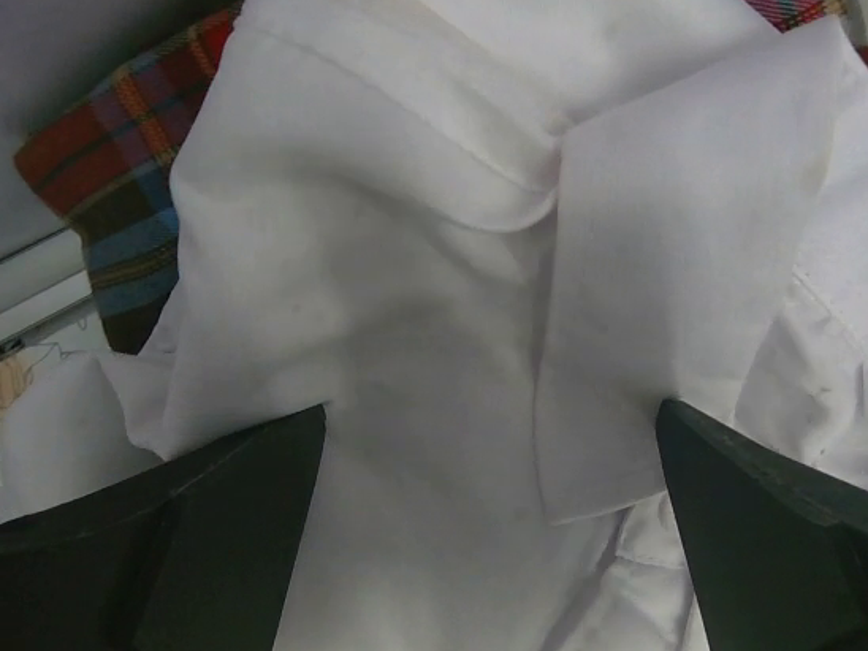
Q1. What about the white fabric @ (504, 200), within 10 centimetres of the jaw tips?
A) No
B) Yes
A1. B

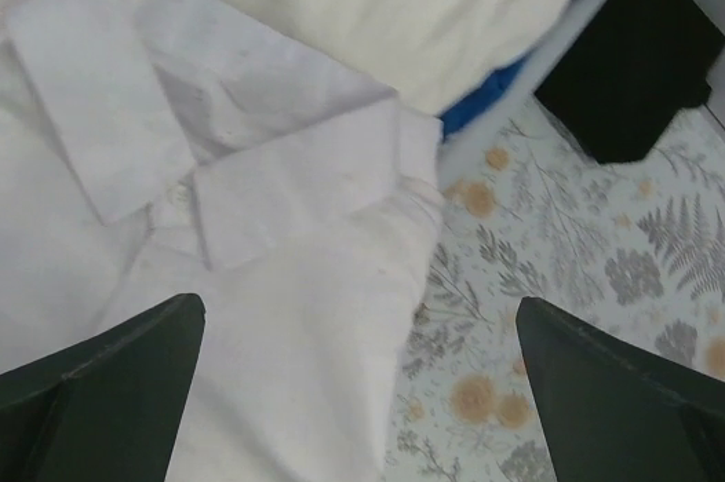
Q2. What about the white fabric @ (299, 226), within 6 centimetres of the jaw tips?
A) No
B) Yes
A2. A

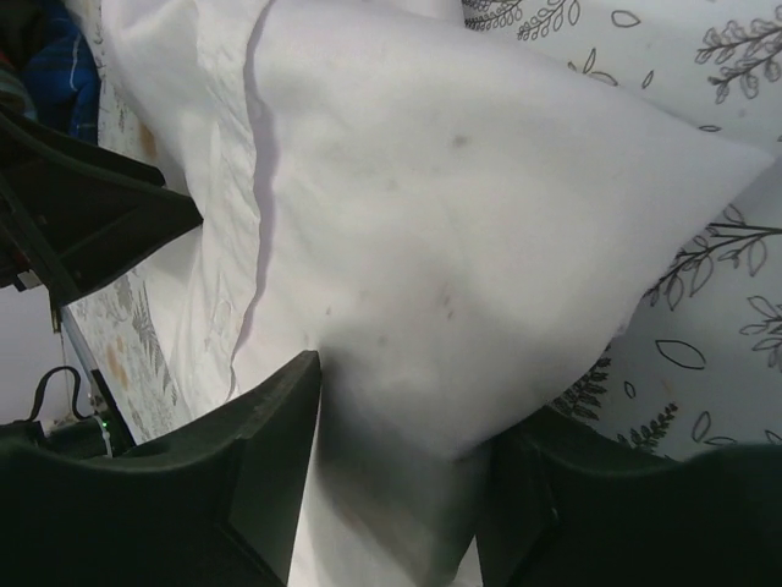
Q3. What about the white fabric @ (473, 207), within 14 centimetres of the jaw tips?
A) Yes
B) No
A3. A

